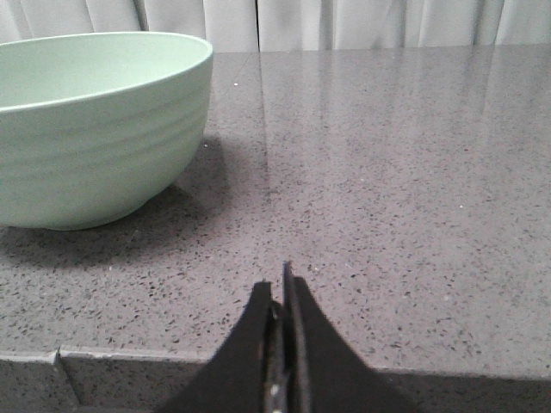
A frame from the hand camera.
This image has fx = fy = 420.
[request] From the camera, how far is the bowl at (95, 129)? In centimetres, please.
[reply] 20.0 centimeters
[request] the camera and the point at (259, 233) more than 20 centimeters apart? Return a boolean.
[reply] true
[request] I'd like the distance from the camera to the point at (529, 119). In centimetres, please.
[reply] 40.9 centimeters
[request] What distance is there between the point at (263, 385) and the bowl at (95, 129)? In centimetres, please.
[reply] 16.7 centimeters
